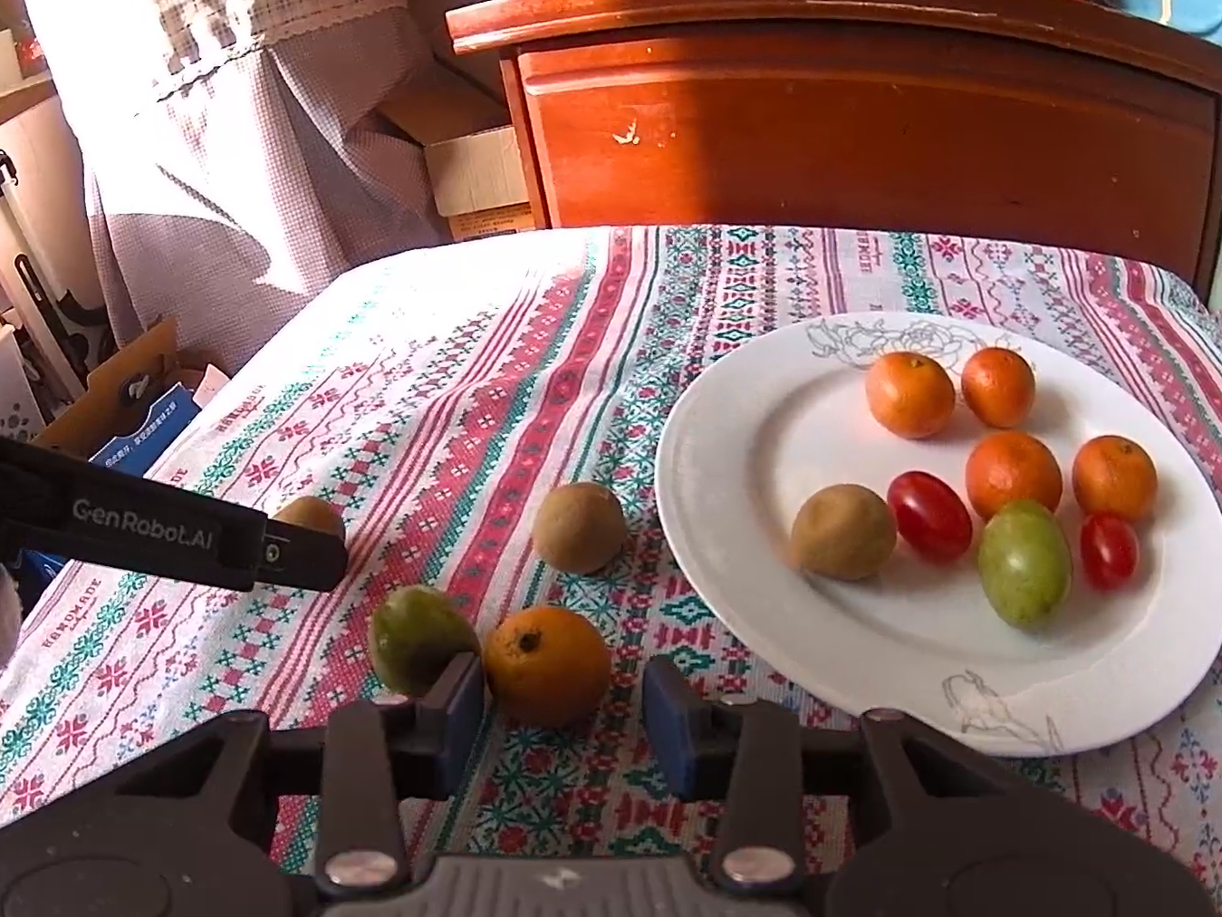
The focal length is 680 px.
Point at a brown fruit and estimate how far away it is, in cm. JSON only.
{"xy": [580, 529], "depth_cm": 19.4}
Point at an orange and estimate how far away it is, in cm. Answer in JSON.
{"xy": [550, 669], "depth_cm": 15.2}
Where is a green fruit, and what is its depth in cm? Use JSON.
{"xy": [1023, 558], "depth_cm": 14.3}
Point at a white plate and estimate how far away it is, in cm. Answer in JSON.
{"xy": [776, 423], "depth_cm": 23.2}
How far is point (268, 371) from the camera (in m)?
0.36
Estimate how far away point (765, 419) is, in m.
0.23
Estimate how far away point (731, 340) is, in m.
0.28
